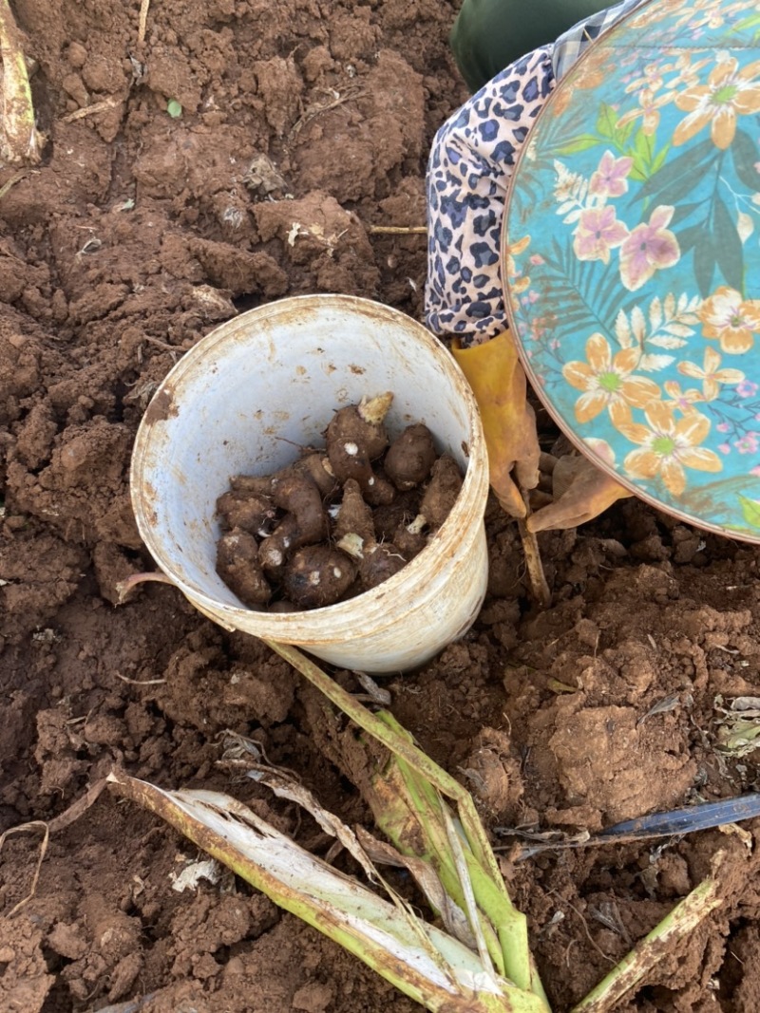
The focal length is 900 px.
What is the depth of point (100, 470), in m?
0.958
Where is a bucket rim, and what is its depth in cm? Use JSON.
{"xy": [370, 596], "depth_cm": 68.4}
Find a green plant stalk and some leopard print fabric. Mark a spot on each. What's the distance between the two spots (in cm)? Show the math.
Green plant stalk: at (465, 807), depth ~ 75.6 cm
Leopard print fabric: at (477, 197), depth ~ 72.5 cm
Difference across the image ~ 50.3 cm
Depth difference = 75.6 - 72.5 = 3.1 cm
Distance = sqrt(difference across the image**2 + depth difference**2) = sqrt(50.3**2 + 3.1**2) = 50.4 cm
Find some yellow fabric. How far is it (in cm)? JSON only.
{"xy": [503, 417], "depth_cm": 78.7}
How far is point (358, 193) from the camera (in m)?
1.162
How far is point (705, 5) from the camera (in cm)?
55.3
